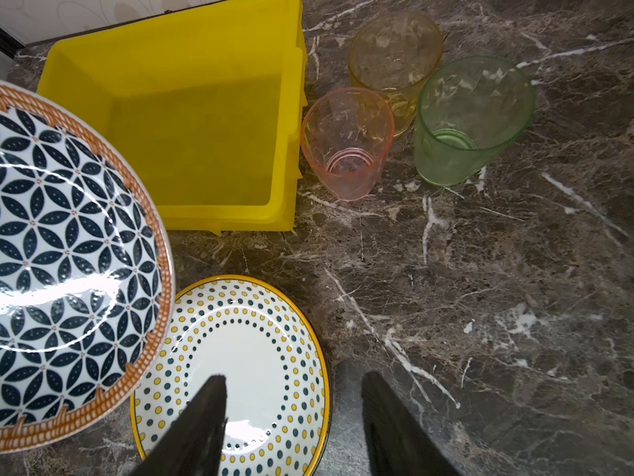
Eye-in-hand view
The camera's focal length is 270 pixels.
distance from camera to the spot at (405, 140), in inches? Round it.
13 in.
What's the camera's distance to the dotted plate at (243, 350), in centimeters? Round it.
28 cm.
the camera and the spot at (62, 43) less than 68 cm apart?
Yes.
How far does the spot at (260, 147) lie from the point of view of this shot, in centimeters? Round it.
35 cm.
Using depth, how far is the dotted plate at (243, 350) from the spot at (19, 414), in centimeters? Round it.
17 cm.
